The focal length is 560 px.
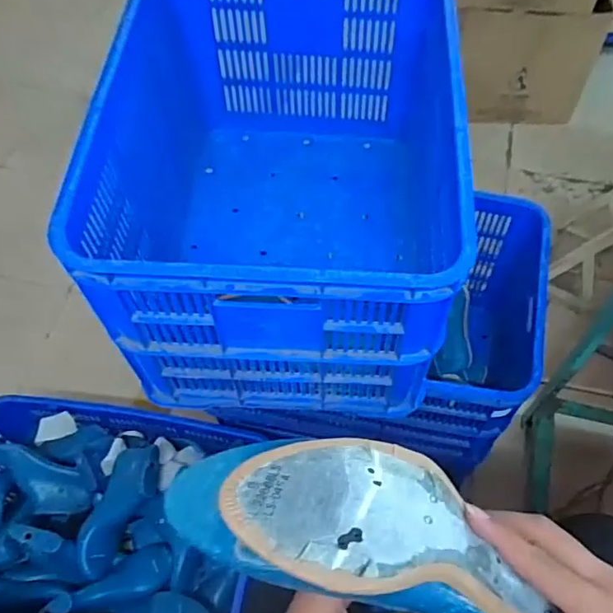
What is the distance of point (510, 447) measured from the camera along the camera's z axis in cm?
139.7

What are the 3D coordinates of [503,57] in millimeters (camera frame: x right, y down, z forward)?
(656, -789, 1951)

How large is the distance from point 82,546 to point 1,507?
229mm

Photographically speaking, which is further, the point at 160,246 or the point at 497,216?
the point at 497,216

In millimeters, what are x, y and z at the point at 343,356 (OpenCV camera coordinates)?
(48, 65, 672)

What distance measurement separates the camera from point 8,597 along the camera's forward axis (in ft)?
3.239

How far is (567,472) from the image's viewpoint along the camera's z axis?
1368mm

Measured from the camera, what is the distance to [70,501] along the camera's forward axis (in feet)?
3.612

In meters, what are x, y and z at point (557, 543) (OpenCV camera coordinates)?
(0.153, 0.144, 0.307)

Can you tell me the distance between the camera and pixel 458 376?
111.8cm

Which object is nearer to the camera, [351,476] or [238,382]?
[351,476]

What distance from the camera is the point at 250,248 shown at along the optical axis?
994mm

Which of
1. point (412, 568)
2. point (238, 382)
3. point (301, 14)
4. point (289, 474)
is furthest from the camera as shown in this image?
point (301, 14)

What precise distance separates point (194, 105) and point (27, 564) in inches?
36.95

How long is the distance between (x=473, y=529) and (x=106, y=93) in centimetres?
64.3

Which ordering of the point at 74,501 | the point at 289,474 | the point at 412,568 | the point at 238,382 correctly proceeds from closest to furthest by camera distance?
the point at 412,568 → the point at 289,474 → the point at 238,382 → the point at 74,501

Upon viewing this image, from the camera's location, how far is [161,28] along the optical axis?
0.911 m

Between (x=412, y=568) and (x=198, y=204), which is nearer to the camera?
(x=412, y=568)

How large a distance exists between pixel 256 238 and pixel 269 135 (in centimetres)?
26.9

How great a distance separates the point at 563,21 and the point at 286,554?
2034mm

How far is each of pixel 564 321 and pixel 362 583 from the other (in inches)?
61.47

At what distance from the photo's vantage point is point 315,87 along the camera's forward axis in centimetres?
110.7

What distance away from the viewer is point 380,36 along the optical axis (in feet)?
3.338
